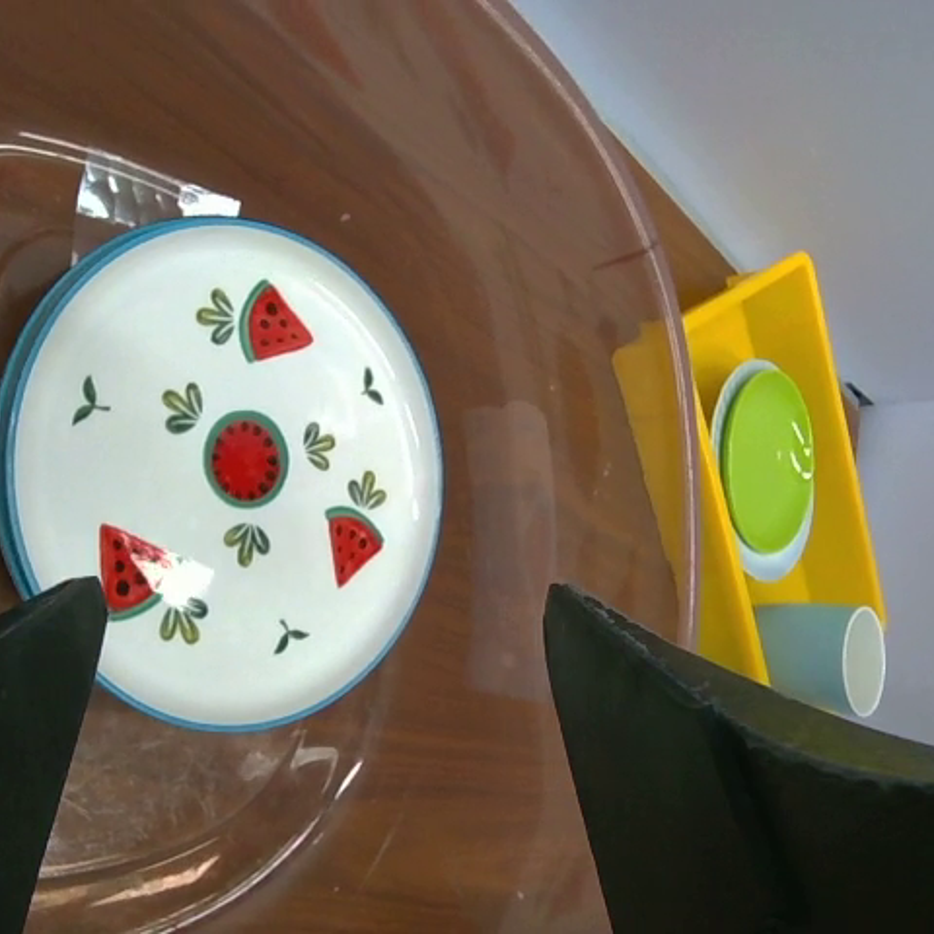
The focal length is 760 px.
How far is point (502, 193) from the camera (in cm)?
31.4
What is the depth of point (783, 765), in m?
0.067
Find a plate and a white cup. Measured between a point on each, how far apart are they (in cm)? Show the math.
Plate: at (218, 446), depth ≈ 31.1 cm
White cup: at (824, 650), depth ≈ 55.1 cm
Offset across the image ≈ 42.2 cm
Depth offset = 55.1 - 31.1 = 24.0 cm
Straight-line distance = √(offset across the image² + depth offset²) = √(42.2² + 24.0²) = 48.5 cm
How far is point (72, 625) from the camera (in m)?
0.131
